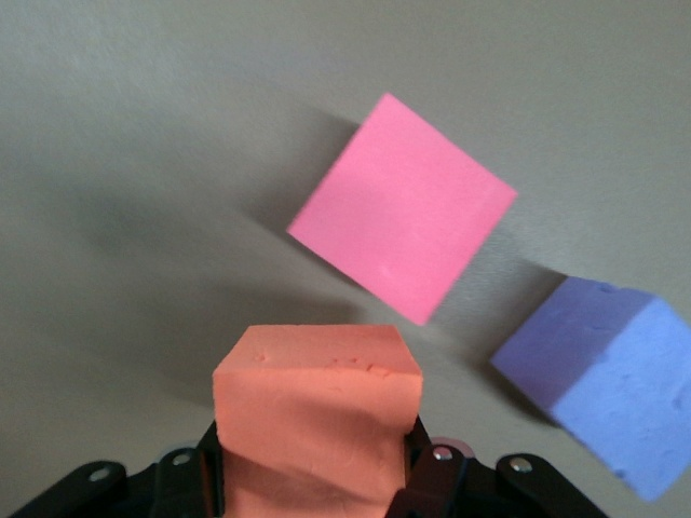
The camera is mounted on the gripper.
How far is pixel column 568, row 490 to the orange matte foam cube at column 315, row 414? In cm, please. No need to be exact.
7
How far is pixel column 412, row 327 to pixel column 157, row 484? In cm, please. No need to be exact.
14
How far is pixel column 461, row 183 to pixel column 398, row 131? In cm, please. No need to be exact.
3
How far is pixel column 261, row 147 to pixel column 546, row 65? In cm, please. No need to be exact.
14
